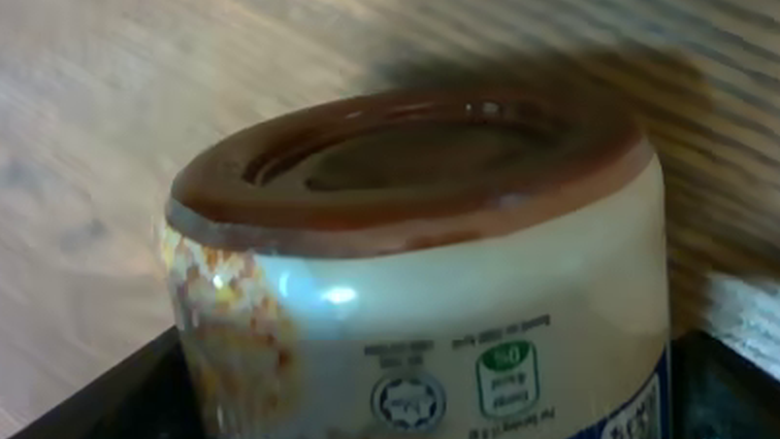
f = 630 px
1. Trimming a strip off just one side edge, which side, right or left, would you crop to cut out the barcode at <637, 422> but keep the can at <423, 288>?
Right.
2. A curtain is lowered over the photo from its top edge. Which of the barcode at <637, 422> or the can at <423, 288> gets covered first?
The can.
3. Of the barcode at <637, 422> and the can at <423, 288>, how many sit further left in the photo than the can at <423, 288>: none or one?
None.
